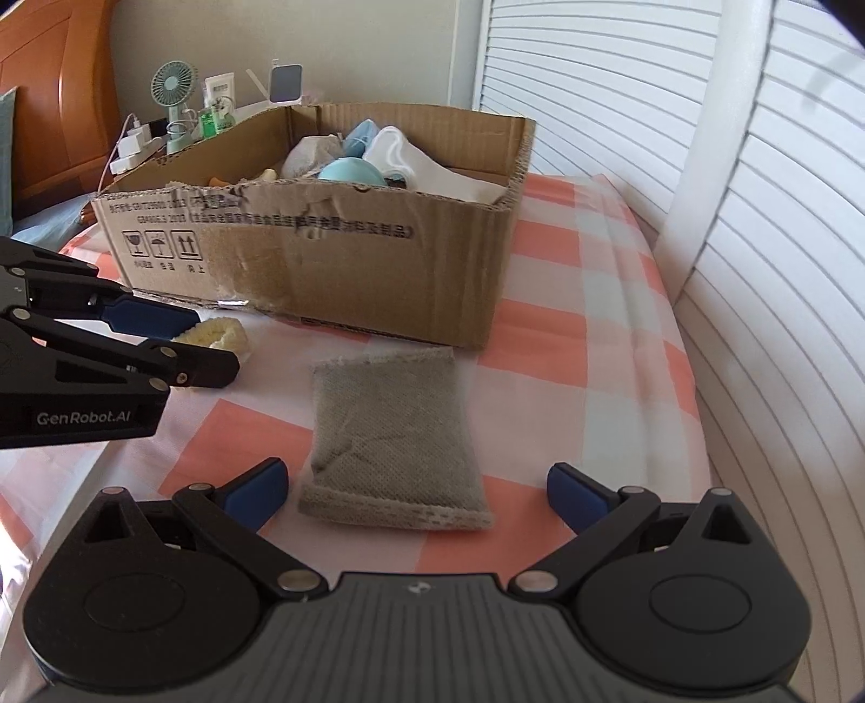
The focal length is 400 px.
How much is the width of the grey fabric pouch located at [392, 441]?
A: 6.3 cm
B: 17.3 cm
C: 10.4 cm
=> A
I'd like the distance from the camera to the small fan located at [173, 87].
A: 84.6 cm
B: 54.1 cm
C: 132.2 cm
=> B
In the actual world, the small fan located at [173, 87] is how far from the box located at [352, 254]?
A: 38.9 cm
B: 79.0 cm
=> B
